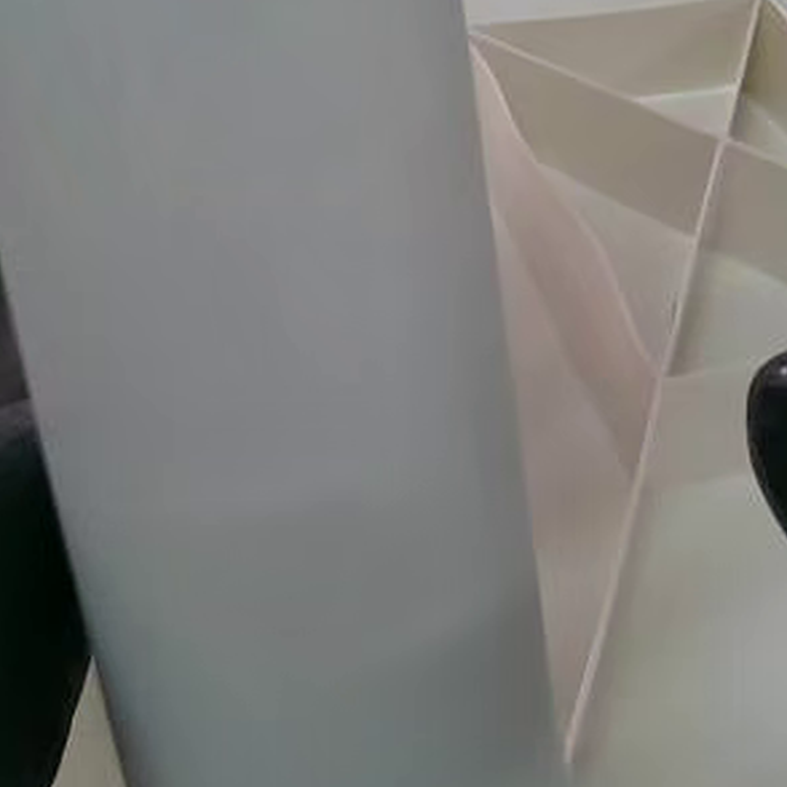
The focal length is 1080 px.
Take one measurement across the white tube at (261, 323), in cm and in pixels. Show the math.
Actual size ≈ 3.5 cm
Edges: (27, 364), (497, 283)
Apparent size = √((497 − 27)² + (364 − 283)²) = 477 px
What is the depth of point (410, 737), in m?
0.079
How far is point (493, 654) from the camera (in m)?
0.084
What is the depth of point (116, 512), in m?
0.073
